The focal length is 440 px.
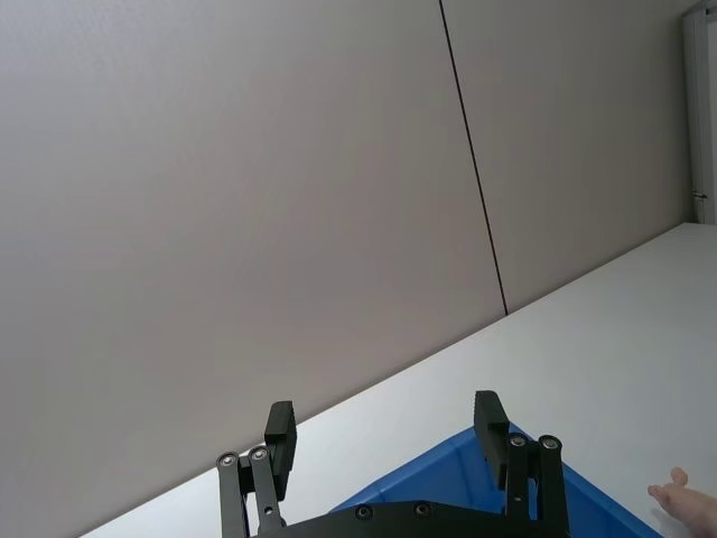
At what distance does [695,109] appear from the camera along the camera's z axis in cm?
73.6

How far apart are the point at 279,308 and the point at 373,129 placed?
9.89 inches

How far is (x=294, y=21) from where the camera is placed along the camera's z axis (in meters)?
0.496

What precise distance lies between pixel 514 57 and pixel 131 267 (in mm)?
562

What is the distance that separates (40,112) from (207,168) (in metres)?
0.158

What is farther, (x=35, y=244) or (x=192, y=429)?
(x=192, y=429)

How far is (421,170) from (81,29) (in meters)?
0.401

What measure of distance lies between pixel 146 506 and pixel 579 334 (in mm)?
571

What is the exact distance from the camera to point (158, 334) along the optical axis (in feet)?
1.602

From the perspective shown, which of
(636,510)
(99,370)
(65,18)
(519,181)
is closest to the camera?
(636,510)

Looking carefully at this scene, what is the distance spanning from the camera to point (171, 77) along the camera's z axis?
456 mm

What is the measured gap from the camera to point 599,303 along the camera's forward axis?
0.636 meters

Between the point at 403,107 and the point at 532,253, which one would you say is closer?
the point at 403,107

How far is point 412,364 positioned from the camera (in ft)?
2.077

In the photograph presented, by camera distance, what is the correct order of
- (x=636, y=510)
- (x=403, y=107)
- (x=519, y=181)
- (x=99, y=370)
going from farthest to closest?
(x=519, y=181) > (x=403, y=107) > (x=99, y=370) > (x=636, y=510)

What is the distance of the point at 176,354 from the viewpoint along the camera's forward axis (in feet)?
1.639

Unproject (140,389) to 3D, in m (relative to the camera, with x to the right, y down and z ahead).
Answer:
(-0.246, 0.142, 0.490)

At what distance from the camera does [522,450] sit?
15.0 cm

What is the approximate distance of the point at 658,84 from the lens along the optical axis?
2.369 ft

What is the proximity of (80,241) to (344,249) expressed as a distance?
11.39 inches

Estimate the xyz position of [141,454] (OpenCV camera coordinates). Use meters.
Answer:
(-0.251, 0.220, 0.502)

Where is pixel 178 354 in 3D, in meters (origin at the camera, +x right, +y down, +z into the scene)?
(-0.207, 0.105, 0.501)

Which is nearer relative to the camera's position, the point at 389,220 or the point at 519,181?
the point at 389,220
